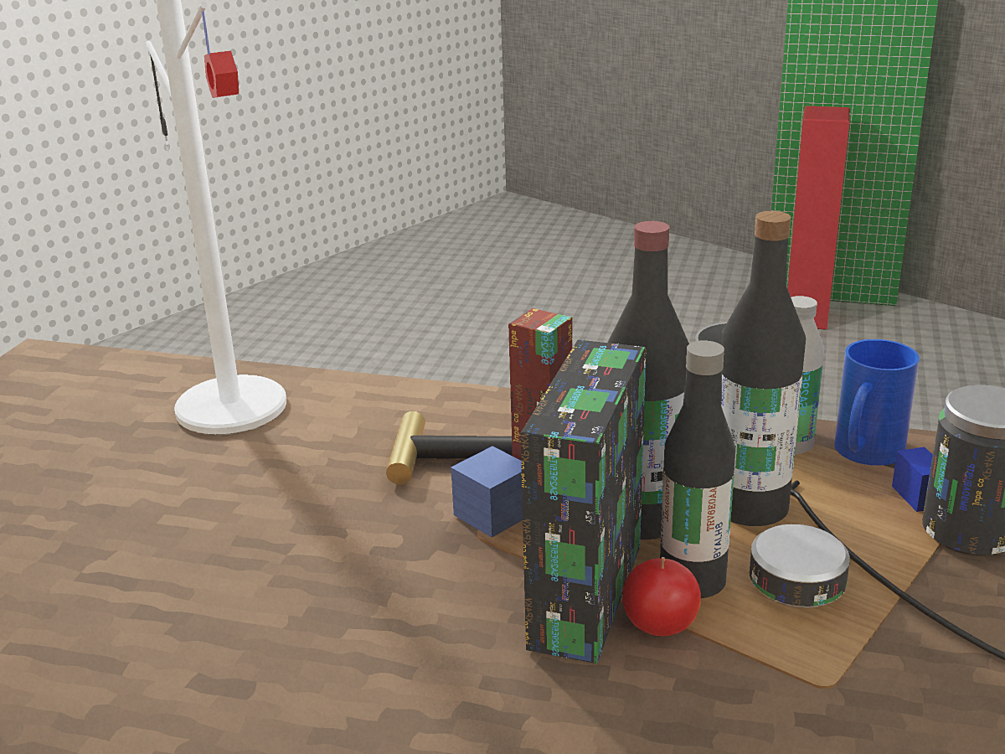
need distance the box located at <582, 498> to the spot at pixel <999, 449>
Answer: approx 39.4 cm
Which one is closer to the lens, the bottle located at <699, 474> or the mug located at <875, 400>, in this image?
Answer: The bottle is closest.
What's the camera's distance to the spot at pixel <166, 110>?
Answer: Roughly 365.7 cm.
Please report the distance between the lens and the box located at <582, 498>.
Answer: About 87.9 cm from the camera.
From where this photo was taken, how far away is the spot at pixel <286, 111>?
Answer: The depth is 400.1 cm.
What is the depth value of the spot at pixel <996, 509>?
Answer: 103.3 cm, roughly.
